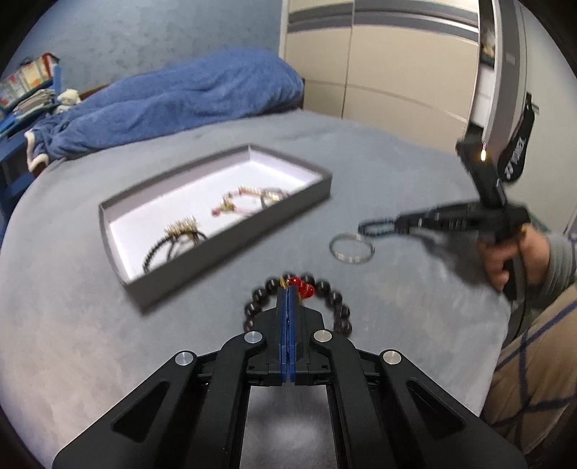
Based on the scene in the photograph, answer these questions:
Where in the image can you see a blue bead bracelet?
(377, 227)

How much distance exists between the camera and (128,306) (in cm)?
16.1

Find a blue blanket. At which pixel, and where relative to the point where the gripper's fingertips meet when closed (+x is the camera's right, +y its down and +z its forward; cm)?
(180,97), offset (-47.7, -65.5, 62.3)

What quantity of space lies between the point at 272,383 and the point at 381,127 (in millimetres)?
1572

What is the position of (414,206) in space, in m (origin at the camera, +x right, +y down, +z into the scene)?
(0.209, -0.053, 0.325)

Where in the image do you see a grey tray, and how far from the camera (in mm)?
(216,260), 208 mm

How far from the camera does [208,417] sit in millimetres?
42

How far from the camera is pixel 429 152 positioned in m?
0.626

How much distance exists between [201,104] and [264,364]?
1.052 metres

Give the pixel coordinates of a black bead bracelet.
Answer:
(334, 299)

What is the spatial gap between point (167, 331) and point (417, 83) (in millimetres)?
1512

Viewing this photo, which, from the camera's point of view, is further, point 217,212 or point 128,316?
point 217,212

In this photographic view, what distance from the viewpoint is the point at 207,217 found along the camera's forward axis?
26.7 centimetres

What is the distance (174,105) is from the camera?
0.741 m

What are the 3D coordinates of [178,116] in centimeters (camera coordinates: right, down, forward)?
(-47.4, -52.3, 76.7)

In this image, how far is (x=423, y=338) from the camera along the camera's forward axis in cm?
15.0

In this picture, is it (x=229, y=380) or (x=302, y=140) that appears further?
(x=302, y=140)

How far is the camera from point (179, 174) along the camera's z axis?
0.317 metres

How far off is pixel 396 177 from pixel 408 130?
1031 mm

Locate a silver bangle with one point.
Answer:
(333, 250)

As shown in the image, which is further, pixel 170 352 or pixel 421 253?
pixel 421 253

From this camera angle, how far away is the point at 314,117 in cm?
90.2
